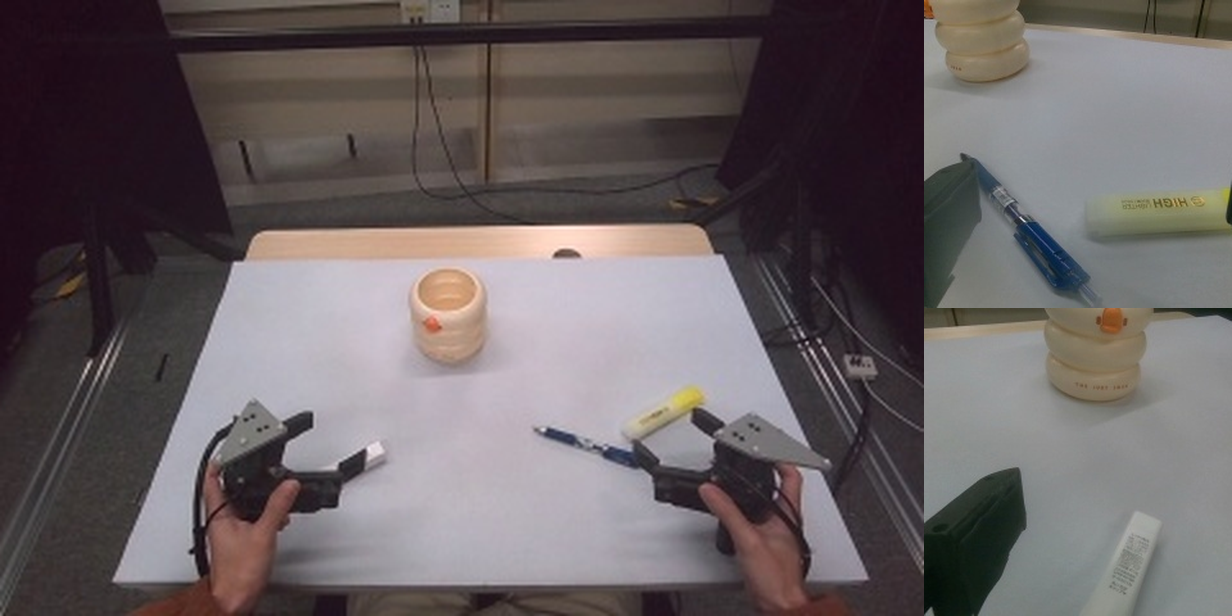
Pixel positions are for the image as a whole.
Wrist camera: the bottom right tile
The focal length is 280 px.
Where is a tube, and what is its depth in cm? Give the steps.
Position in the image: (1126, 564)
Opposite edges: (1109, 562), (1142, 580)
Size in the image = √((1142 - 1109)² + (580 - 562)²) = 38 px
True size ≈ 2.0 cm
Distance from the camera = focal length · true size / size in the image = 280 · 2.0 / 38 = 14.7 cm
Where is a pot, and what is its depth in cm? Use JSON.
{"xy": [1096, 362], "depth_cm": 25.2}
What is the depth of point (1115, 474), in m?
0.220
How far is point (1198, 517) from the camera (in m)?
0.200
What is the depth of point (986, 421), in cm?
24.4
